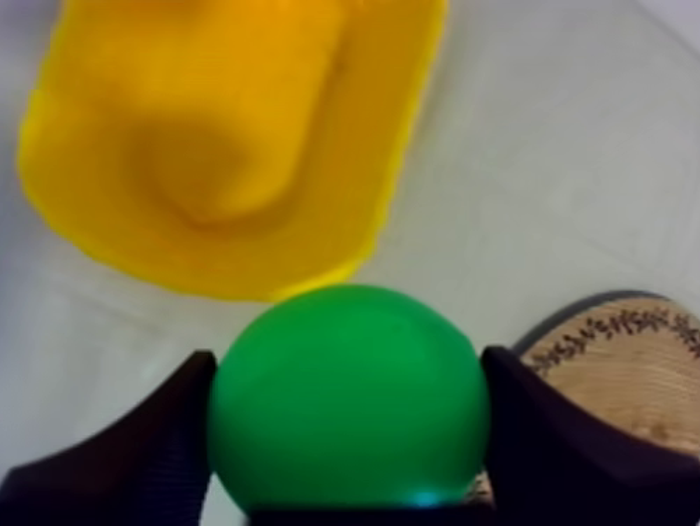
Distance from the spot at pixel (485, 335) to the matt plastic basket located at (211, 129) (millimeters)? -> 253 mm
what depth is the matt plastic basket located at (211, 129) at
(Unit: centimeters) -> 35.3 cm
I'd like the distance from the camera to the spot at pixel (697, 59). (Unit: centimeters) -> 41.6 cm
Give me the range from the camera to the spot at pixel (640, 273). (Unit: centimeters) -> 42.5 cm
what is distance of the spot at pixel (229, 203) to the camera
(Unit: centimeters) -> 36.0 cm
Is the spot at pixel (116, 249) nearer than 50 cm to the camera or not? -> Yes
